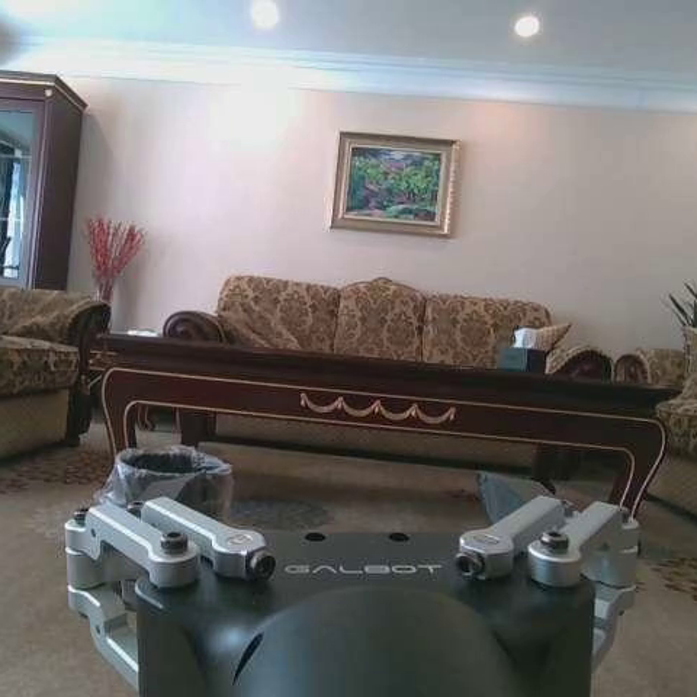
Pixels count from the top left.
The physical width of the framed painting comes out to 2.5 feet.
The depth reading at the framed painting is 12.2 feet.
